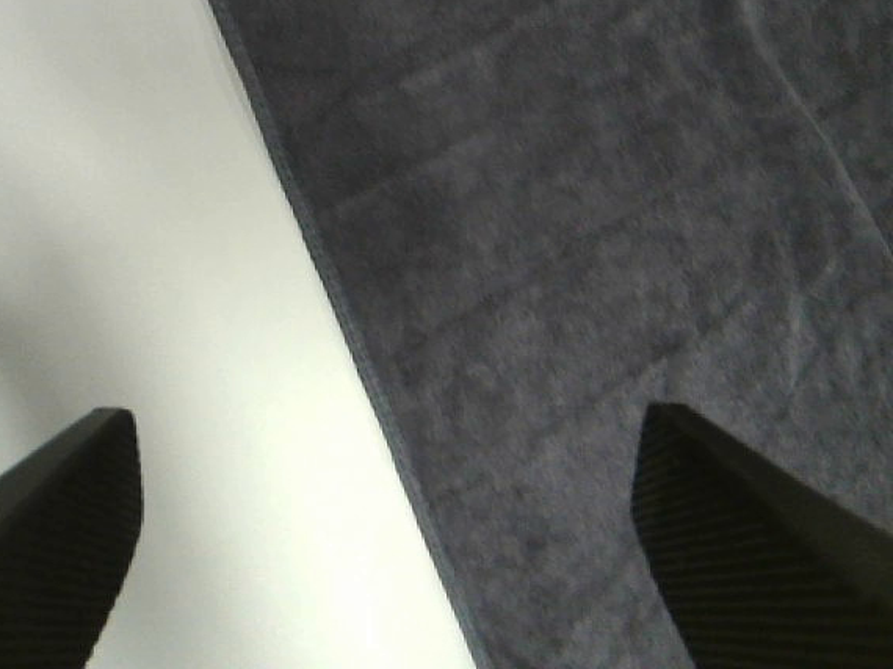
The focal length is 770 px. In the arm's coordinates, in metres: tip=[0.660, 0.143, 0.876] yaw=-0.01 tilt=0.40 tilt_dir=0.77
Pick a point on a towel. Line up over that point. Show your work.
Towel: pixel (596, 229)
Spot straight below the gripper: (253, 315)
Gap right in the image ≈ 0.132 m
Gap up in the image ≈ 0.029 m
Image right, in the arm's axes = (cos(yaw), sin(yaw)) = (cos(-0.01), sin(-0.01)) = (1.000, -0.010)
Image up, in the arm's axes = (-sin(yaw), cos(yaw)) = (0.010, 1.000)
Move = gap right * image right + gap up * image up = 0.132 * (1.000, -0.010) + 0.029 * (0.010, 1.000) = (0.132, 0.028) m
Goal = tip + move = (0.660, 0.143) + (0.132, 0.028) = (0.792, 0.171) m
Distance to move = sqrt(0.132^2 + 0.028^2) = 0.135 m
Lined up to begin with (within 0.02 m)? 0.135 >= 0.02, so no
